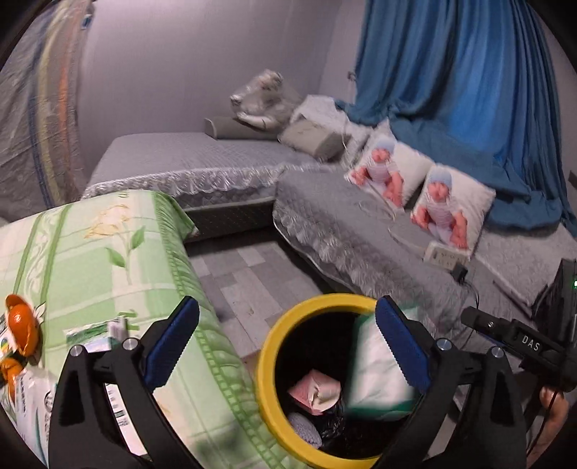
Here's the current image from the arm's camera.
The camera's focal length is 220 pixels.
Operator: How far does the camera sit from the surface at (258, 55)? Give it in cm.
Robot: 147.6
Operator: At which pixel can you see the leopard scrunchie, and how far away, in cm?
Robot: Not in the image
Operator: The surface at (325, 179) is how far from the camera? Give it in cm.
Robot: 114.3
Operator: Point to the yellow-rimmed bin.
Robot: (269, 364)
